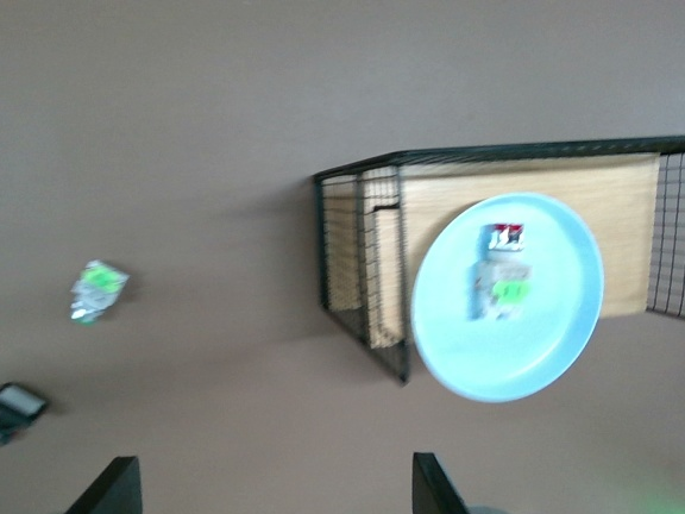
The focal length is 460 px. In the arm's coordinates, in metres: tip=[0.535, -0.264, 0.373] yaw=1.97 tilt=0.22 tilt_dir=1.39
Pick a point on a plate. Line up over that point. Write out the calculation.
Plate: at (485, 359)
Spot straight below the gripper: (236, 278)
Offset right in the picture ≈ 0.213 m
Offset up in the picture ≈ -0.056 m
Picture right, in the arm's axes = (cos(yaw), sin(yaw)) = (cos(1.97), sin(1.97)) = (-0.389, 0.921)
Picture up, in the arm's axes = (-sin(yaw), cos(yaw)) = (-0.921, -0.389)
Move = offset right × picture right + offset up × picture up = 0.213 × (-0.389, 0.921) + (-0.056) × (-0.921, -0.389) = (-0.031, 0.218) m
Goal = tip + move = (0.535, -0.264) + (-0.031, 0.218) = (0.504, -0.046) m
Distance to move = √((-0.031)² + 0.218²) = 0.220 m
Lined up before moving (within 0.02 m)? 0.220 ≥ 0.02, so no
